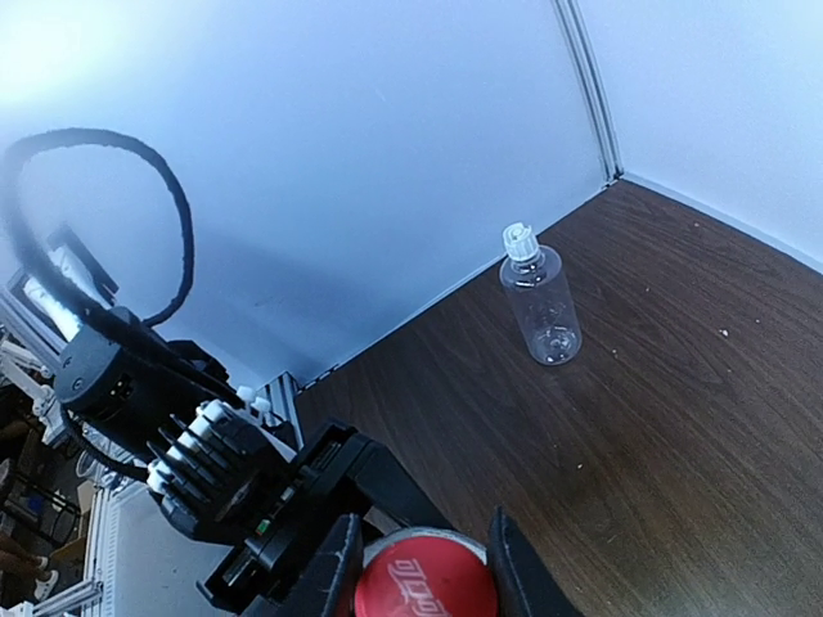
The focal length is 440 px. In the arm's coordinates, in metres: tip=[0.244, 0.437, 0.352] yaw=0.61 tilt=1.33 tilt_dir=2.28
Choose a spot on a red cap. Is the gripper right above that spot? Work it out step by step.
Red cap: pixel (425, 577)
Spot straight below the gripper: (425, 539)
Offset right in the picture: about 0.004 m
Offset up in the picture: about -0.013 m
Picture right, in the arm's axes = (cos(yaw), sin(yaw)) = (cos(0.61), sin(0.61)) = (0.820, 0.573)
Picture up, in the arm's axes = (-sin(yaw), cos(yaw)) = (-0.573, 0.820)
Move = offset right * picture right + offset up * picture up = 0.004 * (0.820, 0.573) + (-0.013) * (-0.573, 0.820) = (0.011, -0.008) m
Target = tip + move = (0.244, 0.437) + (0.011, -0.008) = (0.255, 0.429) m
Length of the move = sqrt(0.011^2 + (-0.008)^2) = 0.014 m
Lined up (within 0.02 m)? 0.014 < 0.02, so yes
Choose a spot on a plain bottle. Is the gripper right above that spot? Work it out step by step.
Plain bottle: pixel (533, 277)
Spot straight below the gripper: (425, 539)
Offset right in the picture: about 0.044 m
Offset up in the picture: about 0.319 m
Picture right, in the arm's axes = (cos(yaw), sin(yaw)) = (cos(0.61), sin(0.61)) = (0.820, 0.573)
Picture up, in the arm's axes = (-sin(yaw), cos(yaw)) = (-0.573, 0.820)
Move = offset right * picture right + offset up * picture up = 0.044 * (0.820, 0.573) + 0.319 * (-0.573, 0.820) = (-0.147, 0.287) m
Target = tip + move = (0.244, 0.437) + (-0.147, 0.287) = (0.097, 0.724) m
Length of the move = sqrt((-0.147)^2 + 0.287^2) = 0.322 m
Lined up (within 0.02 m)? 0.322 >= 0.02, so no
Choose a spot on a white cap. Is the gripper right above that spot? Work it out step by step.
White cap: pixel (518, 238)
Spot straight below the gripper: (425, 539)
Offset right in the picture: about 0.044 m
Offset up in the picture: about 0.329 m
Picture right, in the arm's axes = (cos(yaw), sin(yaw)) = (cos(0.61), sin(0.61)) = (0.820, 0.573)
Picture up, in the arm's axes = (-sin(yaw), cos(yaw)) = (-0.573, 0.820)
Move = offset right * picture right + offset up * picture up = 0.044 * (0.820, 0.573) + 0.329 * (-0.573, 0.820) = (-0.152, 0.295) m
Target = tip + move = (0.244, 0.437) + (-0.152, 0.295) = (0.092, 0.732) m
Length of the move = sqrt((-0.152)^2 + 0.295^2) = 0.332 m
Lined up (within 0.02 m)? 0.332 >= 0.02, so no
